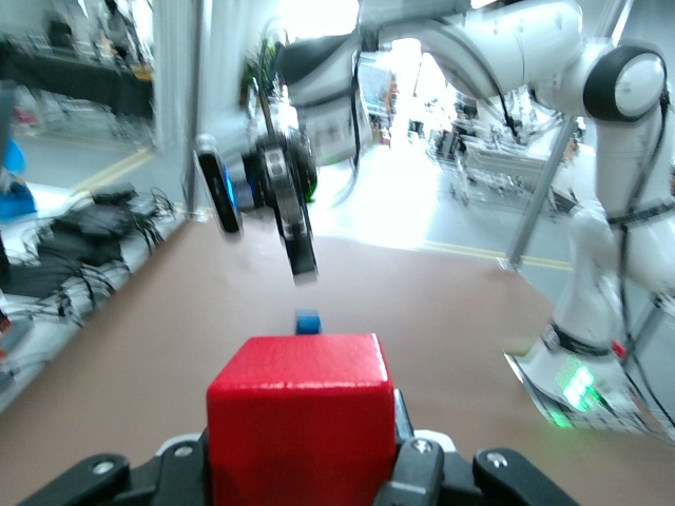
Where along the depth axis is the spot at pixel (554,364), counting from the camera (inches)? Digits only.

36.7

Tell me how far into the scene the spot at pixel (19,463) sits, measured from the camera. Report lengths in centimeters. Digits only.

55.6

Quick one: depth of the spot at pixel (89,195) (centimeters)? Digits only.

124.4

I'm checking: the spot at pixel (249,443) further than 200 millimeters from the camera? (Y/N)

N

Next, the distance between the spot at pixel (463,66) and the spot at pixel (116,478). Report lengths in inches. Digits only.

20.3

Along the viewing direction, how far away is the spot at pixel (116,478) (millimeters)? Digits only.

106

